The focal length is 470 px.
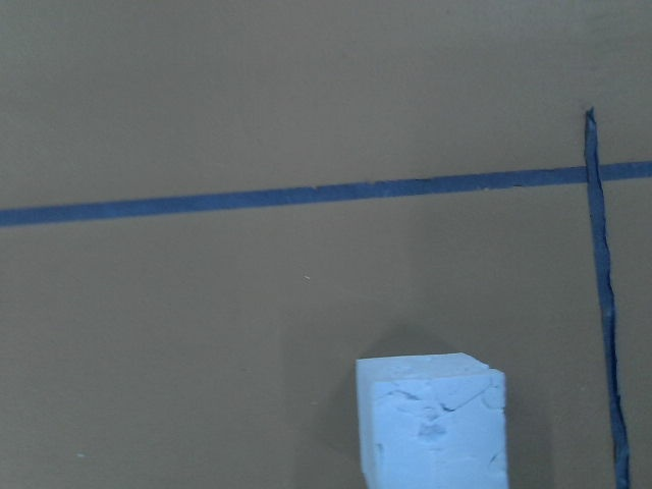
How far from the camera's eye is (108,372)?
0.849 feet

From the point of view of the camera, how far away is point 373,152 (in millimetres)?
273

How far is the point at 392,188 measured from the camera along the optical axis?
0.272 meters

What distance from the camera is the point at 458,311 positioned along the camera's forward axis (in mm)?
270

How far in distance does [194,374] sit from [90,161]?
0.132 metres

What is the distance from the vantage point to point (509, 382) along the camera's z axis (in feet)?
0.884

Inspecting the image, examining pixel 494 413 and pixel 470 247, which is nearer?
pixel 494 413

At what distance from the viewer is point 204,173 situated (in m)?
0.267

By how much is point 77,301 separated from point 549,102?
0.292 metres

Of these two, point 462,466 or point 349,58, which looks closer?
point 462,466

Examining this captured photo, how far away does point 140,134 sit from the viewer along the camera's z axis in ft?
0.873

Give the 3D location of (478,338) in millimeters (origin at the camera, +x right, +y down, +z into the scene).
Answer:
(86, 52, 270)

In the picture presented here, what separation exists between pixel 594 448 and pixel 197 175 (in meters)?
0.275

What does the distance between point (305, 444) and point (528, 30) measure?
0.896 feet

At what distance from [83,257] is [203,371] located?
9.1 cm

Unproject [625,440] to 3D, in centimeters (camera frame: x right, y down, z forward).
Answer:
(17.1, 11.1, 27.0)

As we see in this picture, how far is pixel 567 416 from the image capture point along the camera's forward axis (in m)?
0.270

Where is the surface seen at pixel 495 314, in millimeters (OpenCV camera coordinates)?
(97, 38, 271)

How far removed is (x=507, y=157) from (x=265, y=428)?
0.207m

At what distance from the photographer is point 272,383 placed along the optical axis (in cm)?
26.3
